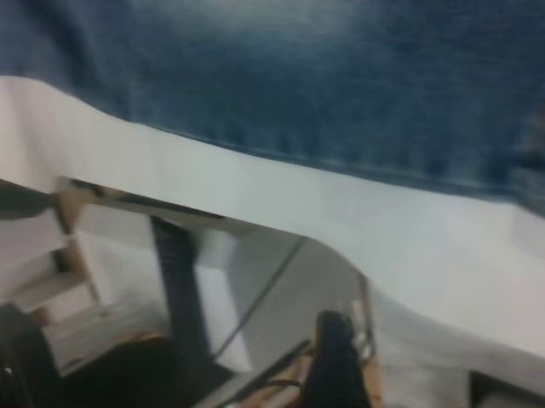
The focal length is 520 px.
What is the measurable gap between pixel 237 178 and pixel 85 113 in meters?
0.166

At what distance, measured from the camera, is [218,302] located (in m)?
1.113

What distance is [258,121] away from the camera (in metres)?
0.267

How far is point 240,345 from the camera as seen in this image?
1.124 m

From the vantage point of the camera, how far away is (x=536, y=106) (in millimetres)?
172

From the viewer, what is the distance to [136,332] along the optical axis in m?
1.366

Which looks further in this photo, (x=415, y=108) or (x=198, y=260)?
(x=198, y=260)

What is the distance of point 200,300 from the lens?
3.820ft

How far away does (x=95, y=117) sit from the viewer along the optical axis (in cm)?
39.5

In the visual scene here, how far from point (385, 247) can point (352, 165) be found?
0.044 metres

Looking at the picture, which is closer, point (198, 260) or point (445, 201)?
point (445, 201)

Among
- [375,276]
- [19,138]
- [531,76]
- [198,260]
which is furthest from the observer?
[198,260]

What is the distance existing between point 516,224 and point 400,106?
6.3cm

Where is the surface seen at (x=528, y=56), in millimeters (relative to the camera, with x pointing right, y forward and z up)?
(85, 170, 50)

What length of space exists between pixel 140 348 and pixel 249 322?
13.38 inches

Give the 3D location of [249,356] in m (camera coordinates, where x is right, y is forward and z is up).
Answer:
(-0.040, 1.149, -0.329)

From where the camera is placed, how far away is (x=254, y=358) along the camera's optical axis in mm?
1165

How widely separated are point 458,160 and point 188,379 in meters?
1.103

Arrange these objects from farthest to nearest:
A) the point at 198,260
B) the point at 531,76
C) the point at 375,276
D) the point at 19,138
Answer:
the point at 198,260, the point at 19,138, the point at 375,276, the point at 531,76

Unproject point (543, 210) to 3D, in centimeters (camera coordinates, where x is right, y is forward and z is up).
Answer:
(9.4, 17.9, -0.1)

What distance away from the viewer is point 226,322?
3.675 ft

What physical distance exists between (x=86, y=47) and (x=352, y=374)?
0.306 meters
